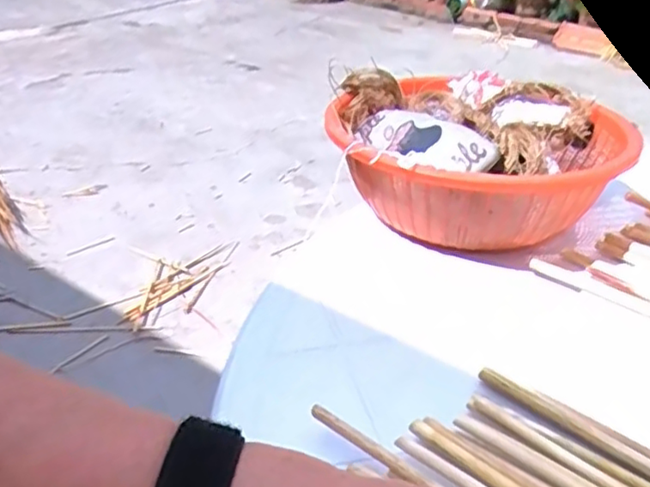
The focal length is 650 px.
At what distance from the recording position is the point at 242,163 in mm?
2059

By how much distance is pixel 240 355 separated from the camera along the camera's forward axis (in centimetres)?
45.0

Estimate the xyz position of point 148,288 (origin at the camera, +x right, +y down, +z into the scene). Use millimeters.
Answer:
(-446, 114, 1623)

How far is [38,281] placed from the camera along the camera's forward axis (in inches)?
67.56

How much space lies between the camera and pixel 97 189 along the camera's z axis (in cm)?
201.1

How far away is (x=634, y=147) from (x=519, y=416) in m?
0.26

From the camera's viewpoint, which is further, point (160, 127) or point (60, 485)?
point (160, 127)

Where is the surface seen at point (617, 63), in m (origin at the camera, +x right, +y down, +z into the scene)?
(1.162, -0.714, 2.590)

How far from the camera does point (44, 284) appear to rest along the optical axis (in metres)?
1.71

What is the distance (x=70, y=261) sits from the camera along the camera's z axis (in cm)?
175.1

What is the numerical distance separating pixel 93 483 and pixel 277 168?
1.88m

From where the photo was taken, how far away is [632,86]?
248.1cm

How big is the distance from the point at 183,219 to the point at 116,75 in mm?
1033

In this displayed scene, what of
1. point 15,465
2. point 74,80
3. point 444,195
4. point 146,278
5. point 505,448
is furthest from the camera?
point 74,80

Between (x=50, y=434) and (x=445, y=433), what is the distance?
0.24 m

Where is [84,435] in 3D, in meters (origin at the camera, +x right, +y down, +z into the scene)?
(-0.073, 0.058, 0.195)

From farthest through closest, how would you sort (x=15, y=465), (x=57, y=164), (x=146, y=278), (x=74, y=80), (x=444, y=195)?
(x=74, y=80), (x=57, y=164), (x=146, y=278), (x=444, y=195), (x=15, y=465)

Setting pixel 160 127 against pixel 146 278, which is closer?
pixel 146 278

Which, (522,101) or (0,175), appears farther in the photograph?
(0,175)

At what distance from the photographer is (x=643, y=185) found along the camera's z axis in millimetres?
636

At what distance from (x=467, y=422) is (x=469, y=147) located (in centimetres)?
21.3

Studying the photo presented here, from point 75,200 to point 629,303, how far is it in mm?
1836

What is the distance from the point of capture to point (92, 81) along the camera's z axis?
102.98 inches
